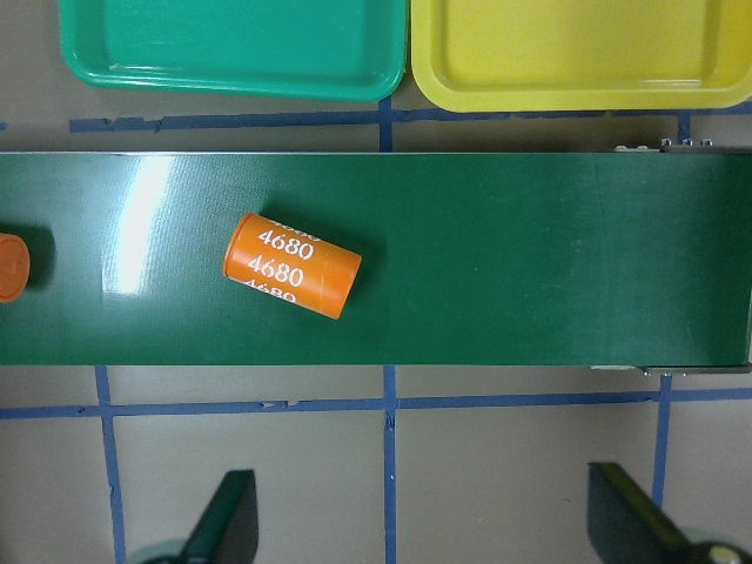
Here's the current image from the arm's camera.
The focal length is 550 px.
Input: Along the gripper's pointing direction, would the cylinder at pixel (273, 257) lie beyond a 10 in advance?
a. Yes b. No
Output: b. No
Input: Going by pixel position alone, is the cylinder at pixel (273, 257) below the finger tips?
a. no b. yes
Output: a. no
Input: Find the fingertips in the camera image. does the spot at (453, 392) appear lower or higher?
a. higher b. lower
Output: a. higher
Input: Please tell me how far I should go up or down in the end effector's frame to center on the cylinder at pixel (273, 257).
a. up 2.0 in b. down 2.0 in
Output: a. up 2.0 in
